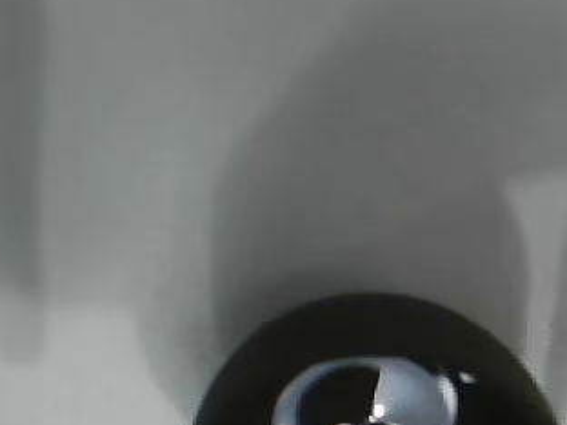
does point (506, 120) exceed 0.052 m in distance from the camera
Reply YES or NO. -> YES.
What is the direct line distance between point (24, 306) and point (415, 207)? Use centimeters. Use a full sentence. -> A string stretched from point (24, 306) to point (415, 207) would measure 6.1 cm.
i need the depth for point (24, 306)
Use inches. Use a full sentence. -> From the viewpoint of this photo, point (24, 306) is 5.5 in away.
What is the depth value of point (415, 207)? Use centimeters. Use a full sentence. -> The z-distance from the camera to point (415, 207) is 13.1 cm.
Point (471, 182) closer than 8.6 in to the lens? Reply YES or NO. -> YES.
